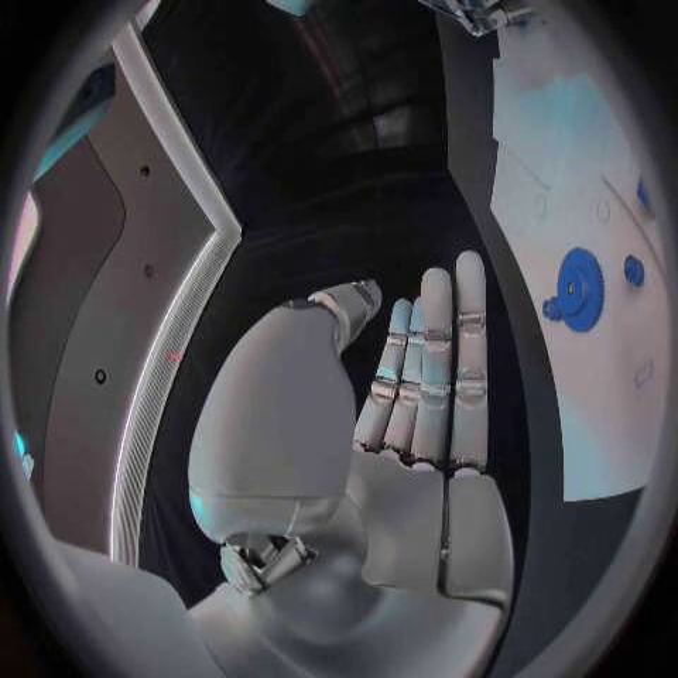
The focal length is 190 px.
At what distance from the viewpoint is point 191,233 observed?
1.194m

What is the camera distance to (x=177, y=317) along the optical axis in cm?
107.4

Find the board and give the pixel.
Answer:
(565,157)

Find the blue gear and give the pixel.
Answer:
(579, 290)

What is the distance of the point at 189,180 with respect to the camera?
3.791ft

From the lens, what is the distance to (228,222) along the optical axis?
4.615ft

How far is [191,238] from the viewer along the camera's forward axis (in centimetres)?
119.2

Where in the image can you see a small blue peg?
(633, 270)

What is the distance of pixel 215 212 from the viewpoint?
1.325 metres

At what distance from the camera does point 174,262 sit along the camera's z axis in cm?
109.5

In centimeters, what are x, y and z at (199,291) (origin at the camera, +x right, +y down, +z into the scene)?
(-107.0, -29.1, 120.3)

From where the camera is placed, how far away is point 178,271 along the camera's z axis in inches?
44.01
